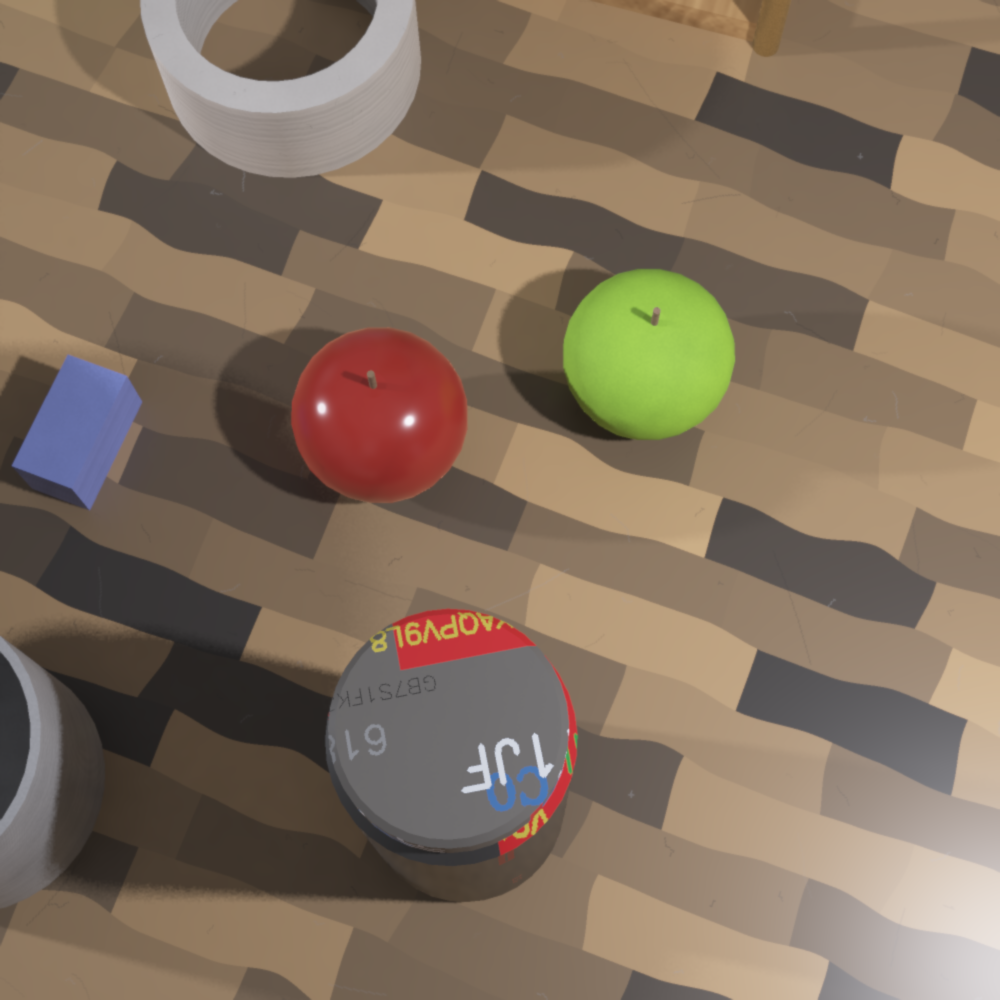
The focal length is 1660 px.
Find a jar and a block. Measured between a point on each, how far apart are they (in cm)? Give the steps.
Jar: at (454, 752), depth ≈ 42.6 cm
Block: at (78, 432), depth ≈ 59.0 cm
Gap across the image ≈ 16.4 cm
Depth gap = 59.0 - 42.6 = 16.4 cm
Straight-line distance = √(gap across the image² + depth gap²) = √(16.4² + 16.4²) = 23.2 cm
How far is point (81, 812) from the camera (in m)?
0.55
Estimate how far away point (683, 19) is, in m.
0.66
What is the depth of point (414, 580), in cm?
59.8
